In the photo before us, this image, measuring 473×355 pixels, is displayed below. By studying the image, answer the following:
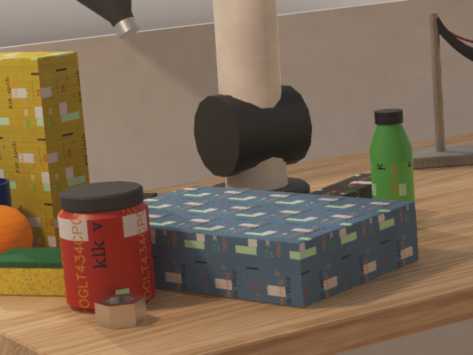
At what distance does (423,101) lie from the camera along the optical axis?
2.345 metres

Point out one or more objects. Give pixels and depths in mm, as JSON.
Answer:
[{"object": "nut", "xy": [120, 310], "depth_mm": 1241}, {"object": "box", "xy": [276, 242], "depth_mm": 1263}]

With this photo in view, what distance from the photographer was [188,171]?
2132mm

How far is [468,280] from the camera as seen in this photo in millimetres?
1311

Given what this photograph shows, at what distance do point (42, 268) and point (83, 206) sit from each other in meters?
0.118

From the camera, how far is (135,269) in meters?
1.296

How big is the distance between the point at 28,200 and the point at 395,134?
0.410m

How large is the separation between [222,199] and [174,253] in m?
0.143

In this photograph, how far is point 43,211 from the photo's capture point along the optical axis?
5.195 feet

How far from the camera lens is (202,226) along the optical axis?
53.03 inches

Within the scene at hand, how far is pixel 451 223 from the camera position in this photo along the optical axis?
1.552 meters

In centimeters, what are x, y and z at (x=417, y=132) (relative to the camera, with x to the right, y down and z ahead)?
(29.3, -7.4, 234.5)

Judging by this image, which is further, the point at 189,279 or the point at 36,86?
the point at 36,86

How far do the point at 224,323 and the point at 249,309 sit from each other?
0.045 metres

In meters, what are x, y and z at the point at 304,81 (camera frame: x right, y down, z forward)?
(0.104, -0.147, 2.221)

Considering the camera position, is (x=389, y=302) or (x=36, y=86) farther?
(x=36, y=86)

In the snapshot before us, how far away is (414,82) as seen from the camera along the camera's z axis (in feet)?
7.646

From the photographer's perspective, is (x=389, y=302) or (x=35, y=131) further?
(x=35, y=131)
